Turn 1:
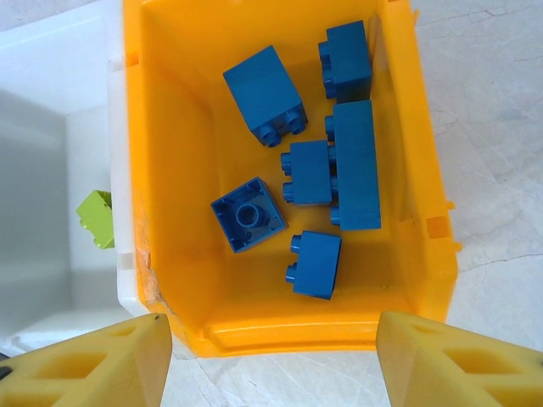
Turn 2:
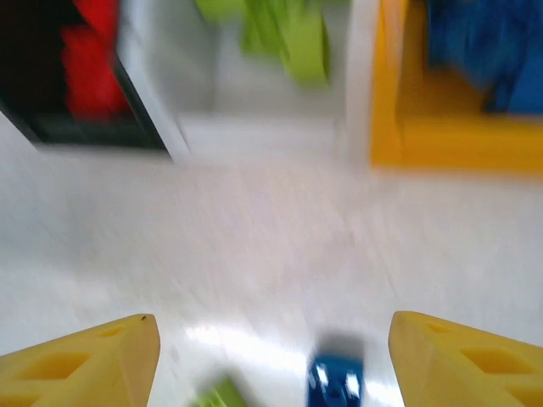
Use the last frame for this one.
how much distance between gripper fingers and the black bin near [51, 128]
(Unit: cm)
approx. 22.3 centimeters
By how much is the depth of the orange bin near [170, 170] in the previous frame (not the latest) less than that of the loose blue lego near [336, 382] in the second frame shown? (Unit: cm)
3.6 centimeters
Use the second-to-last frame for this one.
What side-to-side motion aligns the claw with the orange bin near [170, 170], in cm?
left 4.8 centimeters
